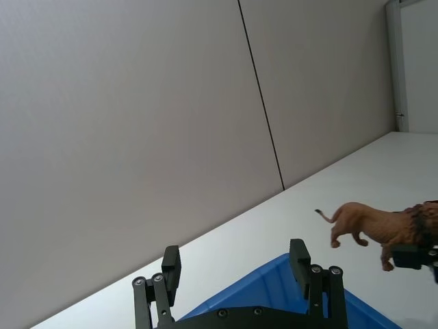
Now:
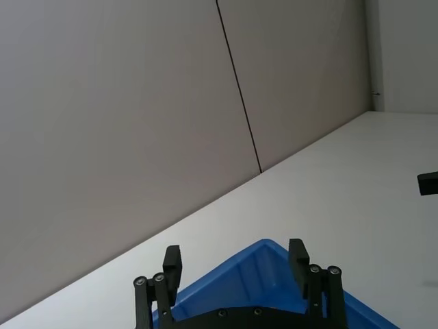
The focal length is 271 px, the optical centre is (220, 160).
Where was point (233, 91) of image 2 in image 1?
[258, 111]
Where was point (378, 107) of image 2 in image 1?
[402, 127]
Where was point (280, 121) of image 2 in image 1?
[303, 140]
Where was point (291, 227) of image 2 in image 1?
[314, 244]
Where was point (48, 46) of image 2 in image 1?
[95, 70]
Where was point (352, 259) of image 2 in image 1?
[376, 278]
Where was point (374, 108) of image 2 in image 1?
[398, 129]
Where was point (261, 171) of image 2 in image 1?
[284, 188]
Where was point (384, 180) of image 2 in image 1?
[408, 201]
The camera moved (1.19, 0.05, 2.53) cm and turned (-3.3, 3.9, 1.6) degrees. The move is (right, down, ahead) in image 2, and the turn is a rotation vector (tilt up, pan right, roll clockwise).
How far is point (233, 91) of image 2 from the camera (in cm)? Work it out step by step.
In image 1: (258, 111)
Lens distortion: small
Without the rotation = (258, 111) rotated by (3.3, -3.9, -1.6) degrees = (238, 94)
Parallax in x = 238 − 233 = 5 px, too small to triangulate
Depth ≈ 56.1 cm
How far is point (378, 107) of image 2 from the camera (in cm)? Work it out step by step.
In image 1: (402, 127)
Lens distortion: small
Without the rotation = (402, 127) rotated by (3.3, -3.9, -1.6) degrees = (377, 108)
Parallax in x = 377 − 378 = -1 px, too small to triangulate
Depth ≈ 78.5 cm
